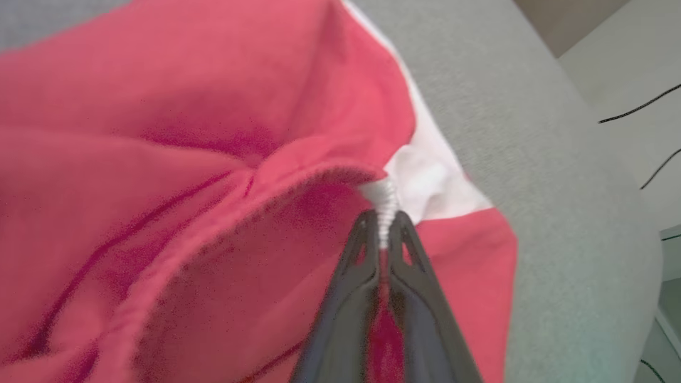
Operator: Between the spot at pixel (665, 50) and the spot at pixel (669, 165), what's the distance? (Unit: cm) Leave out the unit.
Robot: 24.4
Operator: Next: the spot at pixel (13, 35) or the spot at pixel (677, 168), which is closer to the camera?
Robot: spot at pixel (13, 35)
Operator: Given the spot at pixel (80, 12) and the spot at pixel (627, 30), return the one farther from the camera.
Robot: spot at pixel (627, 30)
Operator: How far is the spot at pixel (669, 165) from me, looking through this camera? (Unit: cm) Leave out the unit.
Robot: 66.3
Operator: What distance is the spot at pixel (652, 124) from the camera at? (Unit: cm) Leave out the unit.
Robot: 66.9
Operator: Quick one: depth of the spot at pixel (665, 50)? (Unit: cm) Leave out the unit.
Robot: 62.4
